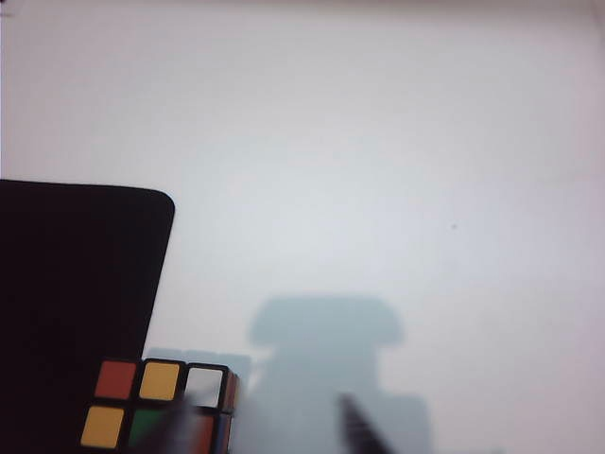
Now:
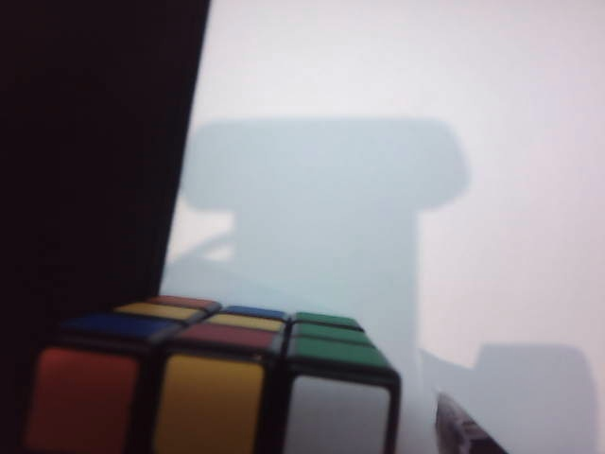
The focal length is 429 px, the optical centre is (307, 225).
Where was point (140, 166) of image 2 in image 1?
[135, 298]
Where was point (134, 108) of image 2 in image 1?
[134, 270]
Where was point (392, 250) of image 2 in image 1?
[262, 334]
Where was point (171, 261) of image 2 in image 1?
[147, 346]
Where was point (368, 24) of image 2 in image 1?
[251, 227]
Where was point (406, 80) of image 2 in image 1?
[269, 252]
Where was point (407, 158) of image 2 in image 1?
[269, 288]
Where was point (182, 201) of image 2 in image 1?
[155, 315]
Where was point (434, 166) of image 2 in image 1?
[282, 292]
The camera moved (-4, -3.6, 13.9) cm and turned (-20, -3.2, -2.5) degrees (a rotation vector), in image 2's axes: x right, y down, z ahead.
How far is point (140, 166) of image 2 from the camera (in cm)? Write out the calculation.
Same point in image 1: (135, 298)
Lens distortion: small
With the camera's turn undone = (135, 298) rotated by (20, 3.2, 2.5) degrees = (162, 140)
Disparity in y = 140 - 166 = -26 px
Pixels from centre = 140 - 225 = -85 px
Depth = (focal length * move down - pixels from centre * move ahead) / disparity = (429 * (-3.6) - (-85) * 13.9) / (-26) = (-1544.4 - (-1181.5)) / (-26) = -362.9 / (-26) = 14.0 cm
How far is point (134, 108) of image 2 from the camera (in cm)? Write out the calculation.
Same point in image 1: (134, 270)
Lens distortion: small
With the camera's turn undone = (134, 270) rotated by (20, 3.2, 2.5) degrees = (159, 111)
Disparity in x = 159 - 134 = 25 px
Pixels from centre = 159 - 307 = -148 px
Depth = (focal length * move right - pixels from centre * move ahead) / disparity = (429 * (-4) - (-148) * 13.9) / 25 = (-1716 - (-2057.2)) / 25 = 341.2 / 25 = 13.6 cm
